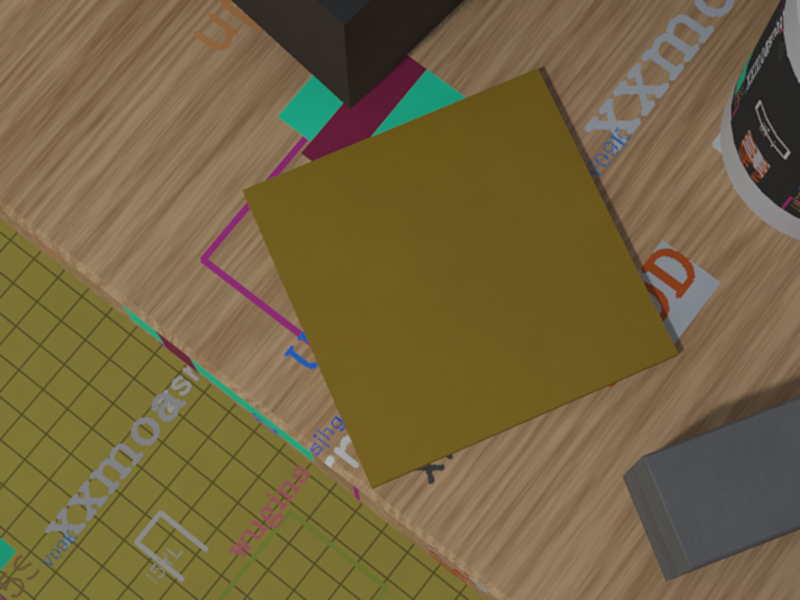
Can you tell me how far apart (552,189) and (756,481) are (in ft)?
0.336

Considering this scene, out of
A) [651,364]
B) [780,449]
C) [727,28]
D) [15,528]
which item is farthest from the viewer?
[15,528]

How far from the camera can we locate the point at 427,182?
44.1 centimetres

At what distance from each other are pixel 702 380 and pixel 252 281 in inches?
4.96

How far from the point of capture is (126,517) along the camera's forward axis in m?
1.030

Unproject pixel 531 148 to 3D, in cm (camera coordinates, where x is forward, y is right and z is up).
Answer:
(44.4, 3.7, 4.2)

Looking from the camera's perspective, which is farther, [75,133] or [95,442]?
[95,442]

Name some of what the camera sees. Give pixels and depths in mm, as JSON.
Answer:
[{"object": "tile", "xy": [457, 277], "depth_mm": 434}]

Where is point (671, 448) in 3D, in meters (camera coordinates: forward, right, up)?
(0.389, 0.067, -0.036)

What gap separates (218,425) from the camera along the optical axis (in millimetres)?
1045

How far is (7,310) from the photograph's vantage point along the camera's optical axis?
1.064 metres

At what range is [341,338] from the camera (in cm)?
43.0

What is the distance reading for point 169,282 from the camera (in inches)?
17.21

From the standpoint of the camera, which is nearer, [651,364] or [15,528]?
[651,364]

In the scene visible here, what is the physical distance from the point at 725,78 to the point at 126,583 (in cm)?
67.4

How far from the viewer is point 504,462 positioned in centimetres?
42.5

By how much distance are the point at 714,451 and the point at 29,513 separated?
723mm

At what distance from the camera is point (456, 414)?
1.394ft
